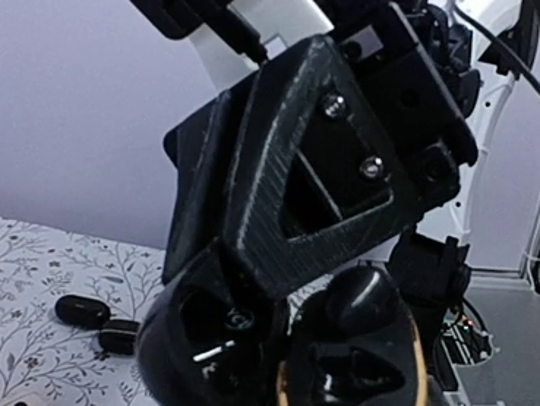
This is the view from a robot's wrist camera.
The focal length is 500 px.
What distance is the charging case at (349, 390) from the camera at? Round it. Write numbers in words. eight centimetres
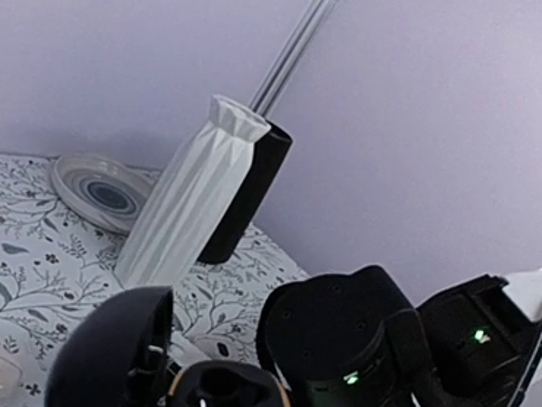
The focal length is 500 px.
What distance is the surface at (296, 128) from the camera at? Round it. Write numbers in words. ninety-nine centimetres
